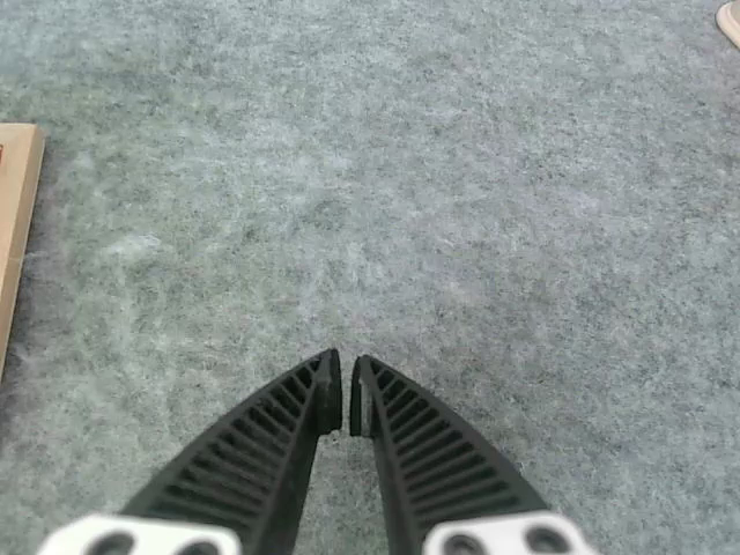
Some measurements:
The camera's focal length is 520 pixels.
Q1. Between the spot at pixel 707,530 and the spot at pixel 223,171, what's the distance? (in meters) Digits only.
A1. 0.207

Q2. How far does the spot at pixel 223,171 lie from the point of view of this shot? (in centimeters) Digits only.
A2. 20.2

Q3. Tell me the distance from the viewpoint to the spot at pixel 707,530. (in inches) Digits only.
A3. 6.6

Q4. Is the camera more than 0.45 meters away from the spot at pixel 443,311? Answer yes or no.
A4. No

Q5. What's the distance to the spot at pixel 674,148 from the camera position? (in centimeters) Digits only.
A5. 23.4

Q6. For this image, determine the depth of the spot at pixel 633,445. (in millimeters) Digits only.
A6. 177

